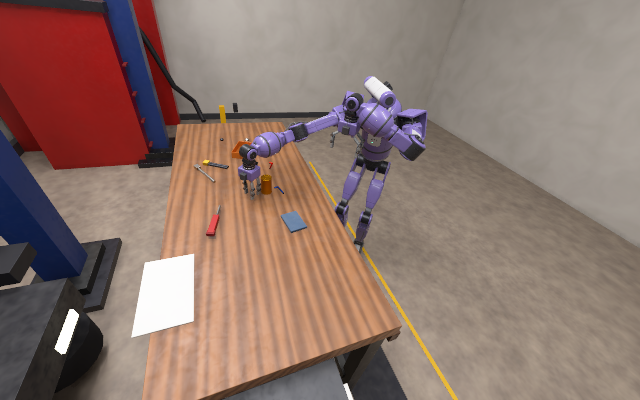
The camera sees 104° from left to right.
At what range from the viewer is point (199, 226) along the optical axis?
3.961ft

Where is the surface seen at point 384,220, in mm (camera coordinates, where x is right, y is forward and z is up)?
(688, 2705, -219)

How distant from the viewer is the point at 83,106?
8.035ft

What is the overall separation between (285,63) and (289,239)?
3682mm

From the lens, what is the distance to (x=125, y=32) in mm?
2309

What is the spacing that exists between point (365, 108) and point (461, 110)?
4.52m

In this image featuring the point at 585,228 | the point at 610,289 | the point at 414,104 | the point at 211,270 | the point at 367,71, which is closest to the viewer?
the point at 211,270

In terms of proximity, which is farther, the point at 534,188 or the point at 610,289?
the point at 534,188

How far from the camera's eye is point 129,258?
6.514 ft

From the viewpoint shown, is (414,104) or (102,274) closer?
(102,274)

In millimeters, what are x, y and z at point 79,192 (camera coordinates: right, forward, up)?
(-2353, 2483, 73)

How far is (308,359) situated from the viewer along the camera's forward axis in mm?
823

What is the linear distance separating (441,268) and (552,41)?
350.9cm

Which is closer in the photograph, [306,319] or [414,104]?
[306,319]

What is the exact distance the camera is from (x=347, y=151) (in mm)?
3844

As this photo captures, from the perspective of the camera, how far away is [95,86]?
238.7cm

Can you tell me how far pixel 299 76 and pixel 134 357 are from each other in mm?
4104

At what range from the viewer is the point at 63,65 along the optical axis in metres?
2.22

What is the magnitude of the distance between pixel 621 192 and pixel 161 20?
5.92m

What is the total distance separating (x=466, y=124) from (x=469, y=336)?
158.19 inches

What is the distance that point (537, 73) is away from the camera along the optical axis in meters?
3.54

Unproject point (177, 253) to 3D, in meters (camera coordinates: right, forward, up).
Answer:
(-0.604, 1.076, -0.227)

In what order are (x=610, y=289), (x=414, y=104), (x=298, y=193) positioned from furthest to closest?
(x=414, y=104), (x=610, y=289), (x=298, y=193)
